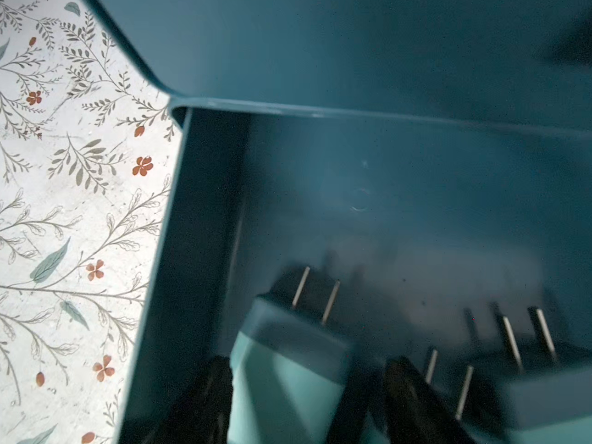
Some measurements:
<question>Need to align with the light blue-teal rounded plug located at 290,383: what's my horizontal and vertical correction? Give it in centimetres.</question>
<answer>Left: 0.8 centimetres / down: 0.7 centimetres</answer>
<question>Need depth of the light blue-teal rounded plug located at 290,383 from the camera. Give it in centimetres.</question>
<answer>10.0 centimetres</answer>
